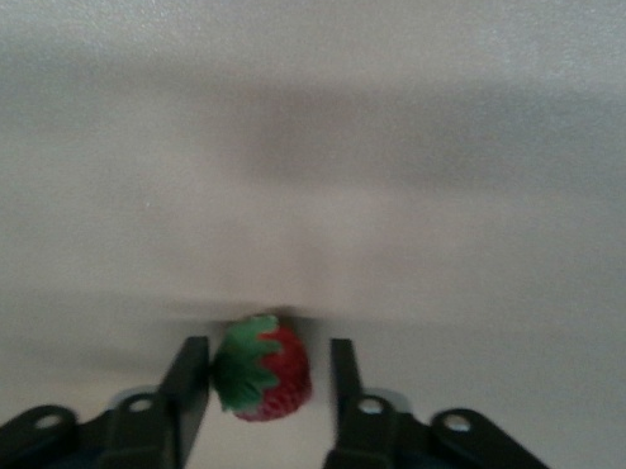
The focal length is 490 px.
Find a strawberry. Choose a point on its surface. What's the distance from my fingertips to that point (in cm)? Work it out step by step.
Where the fingertips would meet: at (272, 366), depth ≈ 16.4 cm
Strawberry: at (260, 366), depth ≈ 14.6 cm
Ahead = object depth - fingertip depth = 14.6 - 16.4 = -1.8 cm
Right of the fingertips ≈ -0.2 cm
Down from the fingertips ≈ -0.7 cm
Straight-line distance = √(ahead² + right² + down²) = √((-1.8)² + (-0.2)² + (-0.7)²) = 1.9 cm
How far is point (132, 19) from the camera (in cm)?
13.9
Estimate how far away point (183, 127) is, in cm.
14.7
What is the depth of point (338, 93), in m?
0.146
